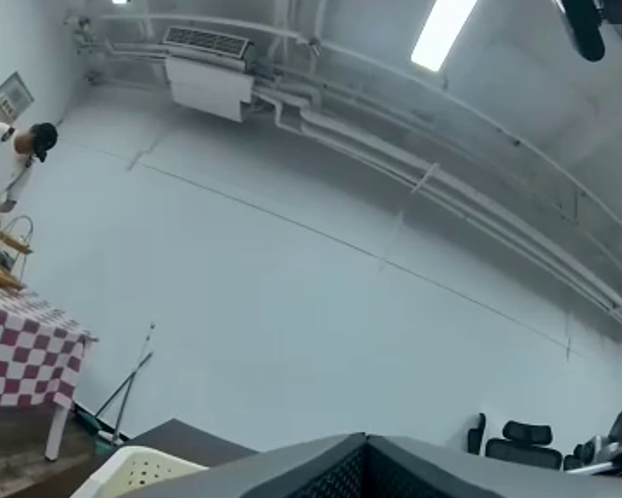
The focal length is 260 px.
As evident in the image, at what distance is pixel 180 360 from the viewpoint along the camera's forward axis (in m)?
1.709

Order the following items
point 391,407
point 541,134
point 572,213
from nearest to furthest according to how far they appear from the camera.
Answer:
point 391,407, point 541,134, point 572,213

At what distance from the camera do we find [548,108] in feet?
5.753

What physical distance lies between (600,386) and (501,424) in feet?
6.102

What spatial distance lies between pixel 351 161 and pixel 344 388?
7.018 ft

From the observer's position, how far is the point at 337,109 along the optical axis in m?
2.634

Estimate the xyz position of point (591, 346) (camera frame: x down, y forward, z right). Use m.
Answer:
(1.073, 1.877, 3.415)

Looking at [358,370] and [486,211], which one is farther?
[486,211]

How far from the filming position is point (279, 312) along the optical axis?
1911 mm

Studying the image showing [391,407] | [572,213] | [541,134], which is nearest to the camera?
[391,407]

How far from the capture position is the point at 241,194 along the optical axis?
2361mm

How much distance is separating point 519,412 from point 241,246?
2888 mm

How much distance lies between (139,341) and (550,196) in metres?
4.296

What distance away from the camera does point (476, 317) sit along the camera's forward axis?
1.982 metres

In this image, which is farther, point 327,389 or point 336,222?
point 336,222

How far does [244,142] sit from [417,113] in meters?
1.746

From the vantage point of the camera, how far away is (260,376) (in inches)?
66.64

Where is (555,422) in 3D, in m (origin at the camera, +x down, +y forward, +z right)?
(1.680, 1.479, 2.391)

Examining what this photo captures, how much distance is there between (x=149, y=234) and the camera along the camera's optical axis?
2.128 m

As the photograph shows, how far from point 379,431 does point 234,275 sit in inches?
62.90

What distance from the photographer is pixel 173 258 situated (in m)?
2.049

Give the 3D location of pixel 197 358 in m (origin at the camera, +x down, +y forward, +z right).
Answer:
(0.738, 1.723, -0.827)

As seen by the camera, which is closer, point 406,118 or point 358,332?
point 358,332
